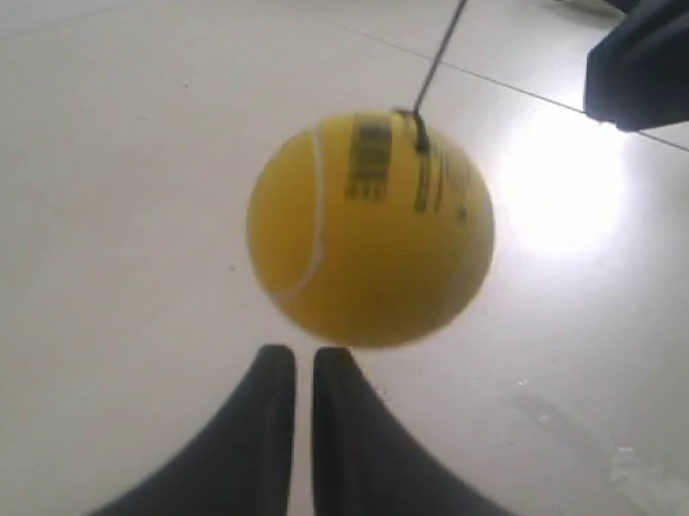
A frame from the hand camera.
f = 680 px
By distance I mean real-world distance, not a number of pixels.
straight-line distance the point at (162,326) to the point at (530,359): 21.8 cm
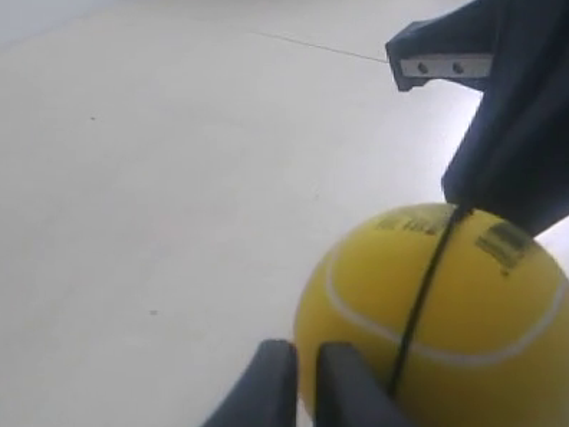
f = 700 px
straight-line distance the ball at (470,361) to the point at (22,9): 70.4 cm
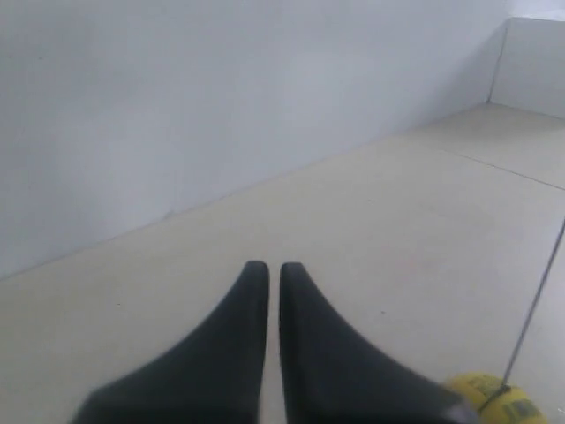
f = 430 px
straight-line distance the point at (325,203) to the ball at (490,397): 41.7 cm
